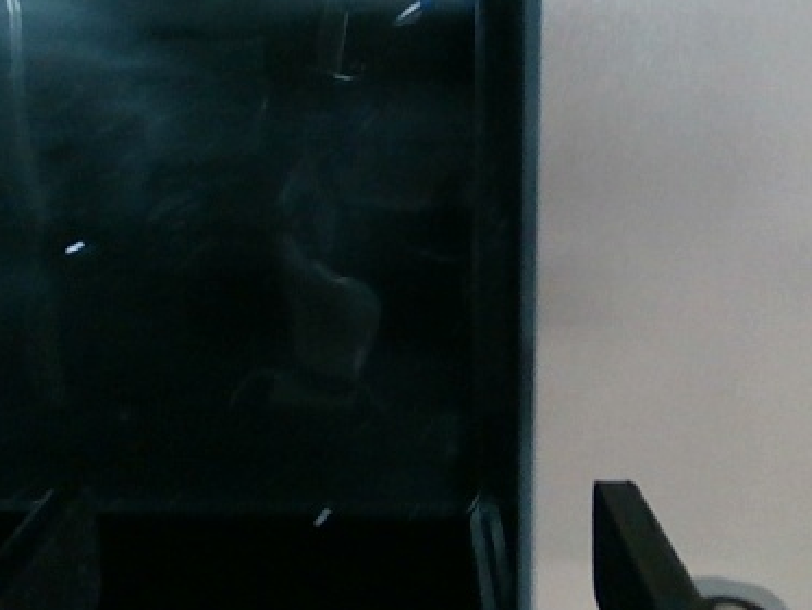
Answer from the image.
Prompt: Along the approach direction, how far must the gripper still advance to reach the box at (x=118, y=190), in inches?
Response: The box at (x=118, y=190) is 6.4 inches ahead.

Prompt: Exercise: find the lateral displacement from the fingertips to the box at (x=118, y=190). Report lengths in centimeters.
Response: Should be 9.5 centimeters to the left.

